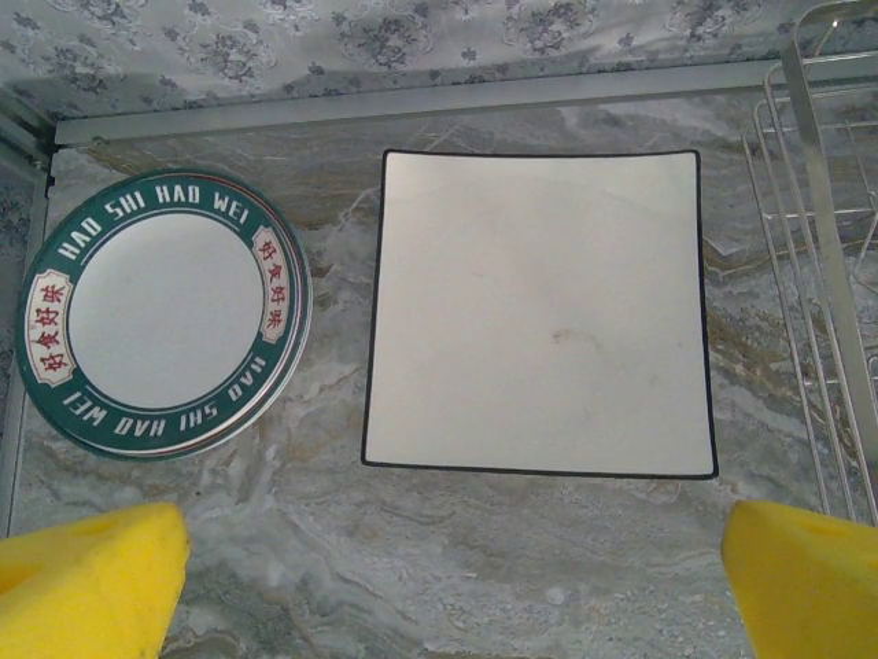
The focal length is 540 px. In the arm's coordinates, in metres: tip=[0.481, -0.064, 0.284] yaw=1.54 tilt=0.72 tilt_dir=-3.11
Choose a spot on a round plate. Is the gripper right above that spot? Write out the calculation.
Round plate: at (166, 309)
Spot straight below the gripper: (475, 493)
Gap right in the image ≈ -0.202 m
Gap up in the image ≈ 0.116 m
Image right, in the arm's axes = (cos(yaw), sin(yaw)) = (cos(1.54), sin(1.54)) = (0.031, 1.000)
Image up, in the arm's axes = (-sin(yaw), cos(yaw)) = (-1.000, 0.031)
Move = gap right × image right + gap up × image up = -0.202 × (0.031, 1.000) + 0.116 × (-1.000, 0.031) = (-0.122, -0.198) m
Goal = tip + move = (0.481, -0.064) + (-0.122, -0.198) = (0.359, -0.262) m
Length of the move = √((-0.122)² + (-0.198)²) = 0.233 m
Lined up (within 0.02 m)? 0.233 ≥ 0.02, so no
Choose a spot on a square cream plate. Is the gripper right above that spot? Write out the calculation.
Square cream plate: at (541, 337)
Spot straight below the gripper: (475, 493)
Gap right in the image ≈ 0.046 m
Gap up in the image ≈ 0.100 m
Image right, in the arm's axes = (cos(yaw), sin(yaw)) = (cos(1.54), sin(1.54)) = (0.031, 1.000)
Image up, in the arm's axes = (-sin(yaw), cos(yaw)) = (-1.000, 0.031)
Move = gap right × image right + gap up × image up = 0.046 × (0.031, 1.000) + 0.100 × (-1.000, 0.031) = (-0.099, 0.049) m
Goal = tip + move = (0.481, -0.064) + (-0.099, 0.049) = (0.382, -0.015) m
Length of the move = √((-0.099)² + 0.049²) = 0.110 m
Lined up (within 0.02 m)? 0.110 ≥ 0.02, so no
